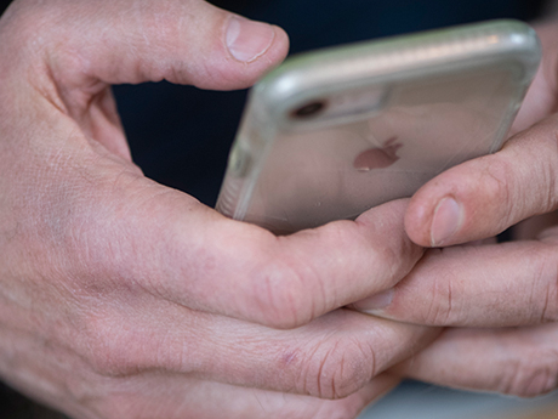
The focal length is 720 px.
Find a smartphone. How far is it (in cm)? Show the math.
Position in the image: (374, 120)
Edge pixels: (221, 188), (539, 47)
Span in the image = sqrt((539 - 221)**2 + (188 - 47)**2) = 348 px
Actual span ~ 7.5 cm
Distance from the camera = focal length * actual span / span in the image = 720 * 7.5 / 348 = 15.5 cm
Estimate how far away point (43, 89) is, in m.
0.209
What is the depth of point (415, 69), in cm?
14.1
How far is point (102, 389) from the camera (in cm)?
22.6
